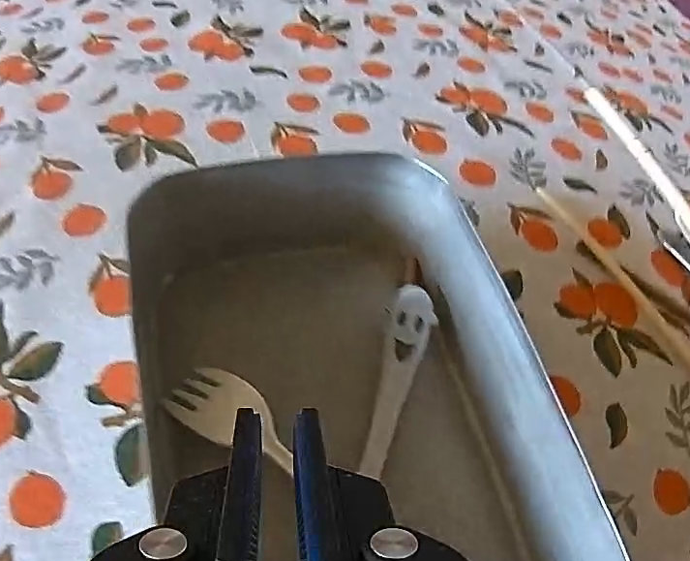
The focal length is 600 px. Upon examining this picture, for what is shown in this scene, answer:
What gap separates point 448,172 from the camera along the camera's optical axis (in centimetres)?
31.8

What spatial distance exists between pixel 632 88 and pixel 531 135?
0.500 feet

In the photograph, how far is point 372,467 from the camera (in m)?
0.20

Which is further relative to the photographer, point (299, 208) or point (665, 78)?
point (665, 78)

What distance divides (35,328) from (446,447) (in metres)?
0.17

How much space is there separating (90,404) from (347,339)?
0.10m

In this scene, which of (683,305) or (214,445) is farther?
(683,305)

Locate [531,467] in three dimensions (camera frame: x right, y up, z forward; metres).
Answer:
(0.064, -0.063, 0.188)

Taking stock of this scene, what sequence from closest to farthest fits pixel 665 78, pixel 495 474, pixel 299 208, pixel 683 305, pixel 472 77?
1. pixel 495 474
2. pixel 299 208
3. pixel 683 305
4. pixel 472 77
5. pixel 665 78

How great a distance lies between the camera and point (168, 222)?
0.22m

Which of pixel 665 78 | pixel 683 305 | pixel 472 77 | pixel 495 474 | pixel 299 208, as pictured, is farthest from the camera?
pixel 665 78

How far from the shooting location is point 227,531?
0.275 ft

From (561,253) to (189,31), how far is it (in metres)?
0.29

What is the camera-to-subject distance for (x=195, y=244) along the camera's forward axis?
239 mm

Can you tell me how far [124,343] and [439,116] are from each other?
230 millimetres

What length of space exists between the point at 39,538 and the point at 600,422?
22.3 centimetres

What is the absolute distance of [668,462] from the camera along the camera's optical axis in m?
0.22

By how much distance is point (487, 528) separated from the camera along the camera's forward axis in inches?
7.82

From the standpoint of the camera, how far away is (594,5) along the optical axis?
53.9 centimetres

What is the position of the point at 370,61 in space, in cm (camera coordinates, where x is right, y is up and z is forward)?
(1.9, 14.7, 38.3)

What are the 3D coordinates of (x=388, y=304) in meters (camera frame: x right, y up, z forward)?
(0.019, -0.010, 0.253)

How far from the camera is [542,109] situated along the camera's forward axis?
0.38 meters

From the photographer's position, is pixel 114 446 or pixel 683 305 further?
pixel 683 305
